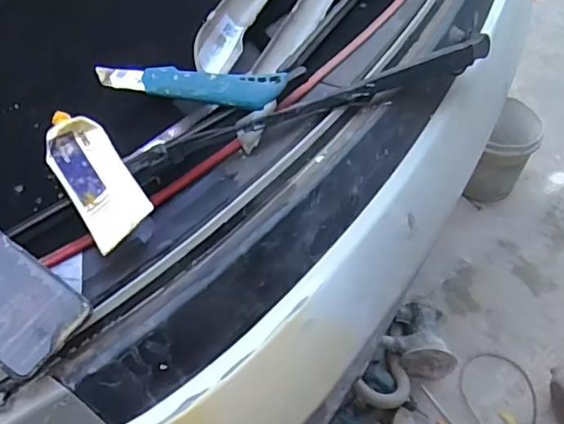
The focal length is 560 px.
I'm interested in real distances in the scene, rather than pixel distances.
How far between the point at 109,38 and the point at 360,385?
104.8 centimetres

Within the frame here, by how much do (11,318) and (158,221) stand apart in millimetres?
152

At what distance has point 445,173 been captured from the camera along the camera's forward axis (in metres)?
0.768

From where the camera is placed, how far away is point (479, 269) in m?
1.697

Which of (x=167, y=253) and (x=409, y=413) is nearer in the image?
(x=167, y=253)

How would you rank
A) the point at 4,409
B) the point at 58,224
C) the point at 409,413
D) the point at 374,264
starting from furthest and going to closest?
the point at 409,413, the point at 374,264, the point at 58,224, the point at 4,409

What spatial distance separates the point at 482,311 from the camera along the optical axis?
5.303 feet

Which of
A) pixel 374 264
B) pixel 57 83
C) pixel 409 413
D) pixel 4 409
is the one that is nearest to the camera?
pixel 4 409

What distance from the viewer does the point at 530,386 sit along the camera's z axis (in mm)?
1497

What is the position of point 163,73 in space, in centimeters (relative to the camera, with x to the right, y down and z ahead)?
(-11.8, -13.7, 55.3)

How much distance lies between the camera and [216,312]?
51.9cm

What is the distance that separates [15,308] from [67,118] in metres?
0.175

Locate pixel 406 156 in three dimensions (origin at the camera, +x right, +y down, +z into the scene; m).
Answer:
(0.158, -0.070, 0.707)

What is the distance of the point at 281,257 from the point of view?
0.565 meters

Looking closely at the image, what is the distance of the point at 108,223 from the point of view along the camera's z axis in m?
0.462

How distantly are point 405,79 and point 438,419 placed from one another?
1040 millimetres

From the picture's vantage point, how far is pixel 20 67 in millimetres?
546

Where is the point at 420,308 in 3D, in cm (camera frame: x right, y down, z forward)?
(37.9, 26.5, 152.7)

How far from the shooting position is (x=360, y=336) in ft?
2.182

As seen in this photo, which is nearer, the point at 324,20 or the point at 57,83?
the point at 57,83

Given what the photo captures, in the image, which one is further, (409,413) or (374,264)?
(409,413)

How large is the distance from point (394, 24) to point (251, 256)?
0.387 m

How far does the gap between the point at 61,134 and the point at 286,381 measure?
33.0cm
